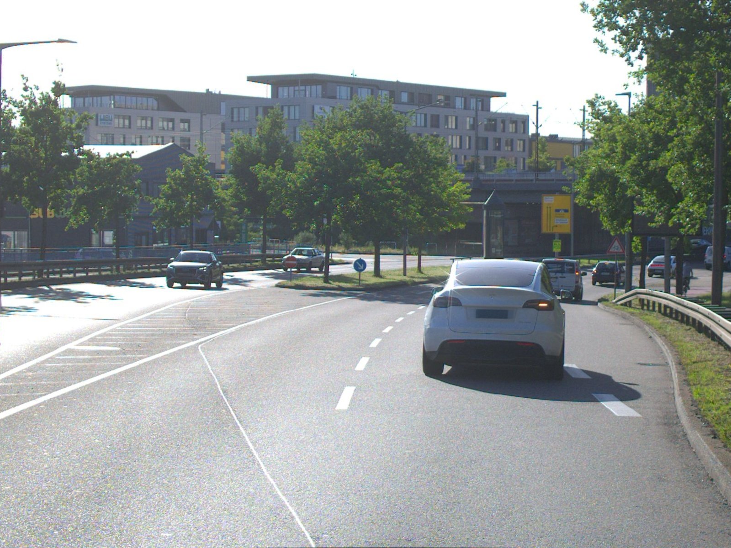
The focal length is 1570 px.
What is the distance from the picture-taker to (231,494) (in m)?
10.4

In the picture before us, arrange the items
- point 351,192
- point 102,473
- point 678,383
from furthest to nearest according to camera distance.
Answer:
point 351,192 → point 678,383 → point 102,473

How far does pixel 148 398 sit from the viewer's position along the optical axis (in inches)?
677

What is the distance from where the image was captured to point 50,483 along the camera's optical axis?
1064cm

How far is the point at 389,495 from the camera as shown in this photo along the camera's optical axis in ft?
34.4

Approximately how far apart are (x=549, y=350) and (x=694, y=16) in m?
6.81

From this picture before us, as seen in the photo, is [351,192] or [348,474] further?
[351,192]

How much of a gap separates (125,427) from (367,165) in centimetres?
5654

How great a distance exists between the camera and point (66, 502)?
9892 mm

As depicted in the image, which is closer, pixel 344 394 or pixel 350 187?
pixel 344 394

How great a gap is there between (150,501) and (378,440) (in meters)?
3.91

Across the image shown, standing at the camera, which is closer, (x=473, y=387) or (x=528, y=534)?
(x=528, y=534)

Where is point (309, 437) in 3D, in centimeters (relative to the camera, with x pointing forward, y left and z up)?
(1419, 51, -147)

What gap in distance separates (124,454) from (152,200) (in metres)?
61.6

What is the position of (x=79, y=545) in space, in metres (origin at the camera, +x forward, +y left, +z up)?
(8.36, 1.53, -1.44)

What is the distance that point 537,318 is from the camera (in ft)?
65.5

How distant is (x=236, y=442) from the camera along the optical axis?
44.2 feet

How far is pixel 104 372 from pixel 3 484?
33.3 feet

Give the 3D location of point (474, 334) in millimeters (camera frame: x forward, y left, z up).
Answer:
(20007, -1389, -762)

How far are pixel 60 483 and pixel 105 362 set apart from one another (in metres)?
12.1

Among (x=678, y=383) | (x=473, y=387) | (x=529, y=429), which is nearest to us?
(x=529, y=429)

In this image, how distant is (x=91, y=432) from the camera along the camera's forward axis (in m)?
13.9

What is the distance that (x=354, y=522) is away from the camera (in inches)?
368
